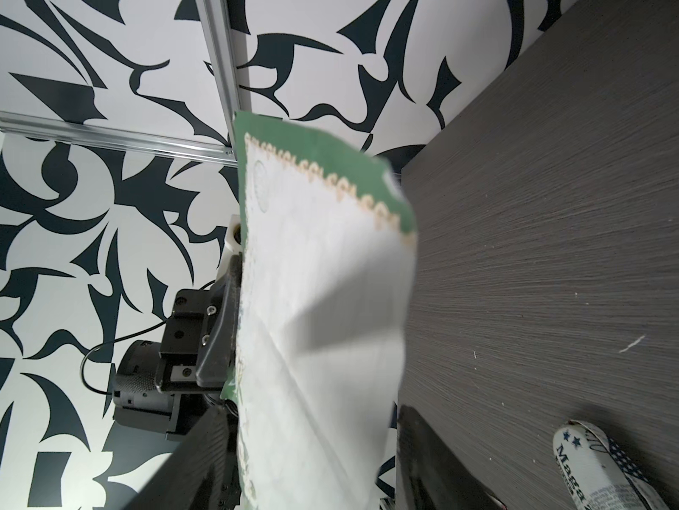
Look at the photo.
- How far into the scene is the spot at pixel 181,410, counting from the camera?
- 24.2cm.
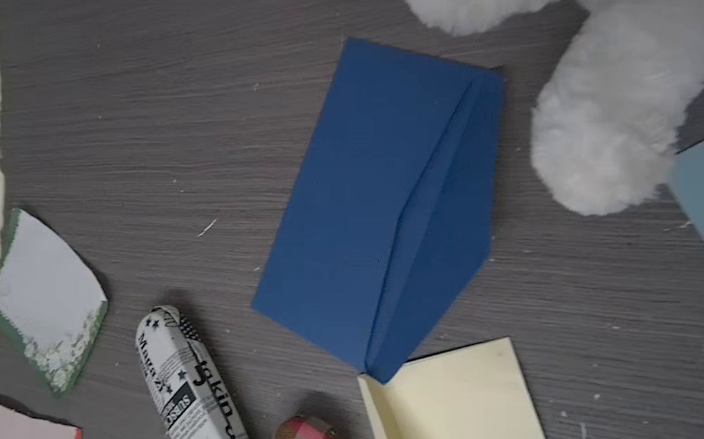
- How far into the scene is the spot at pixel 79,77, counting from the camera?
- 48.0cm.
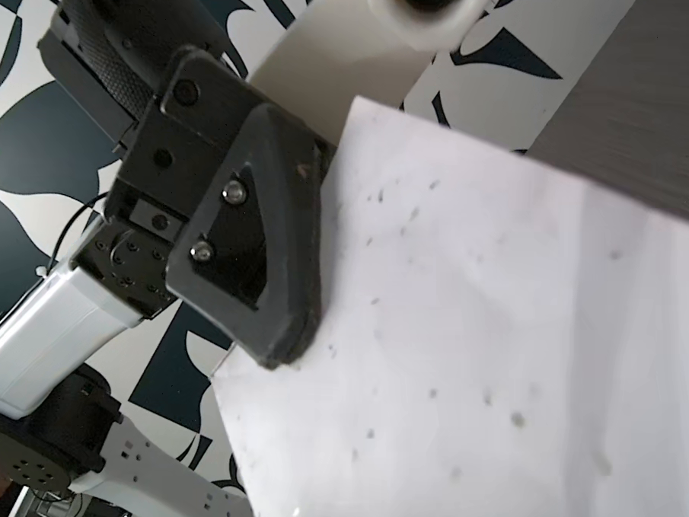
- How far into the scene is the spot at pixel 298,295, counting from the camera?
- 11.5cm.
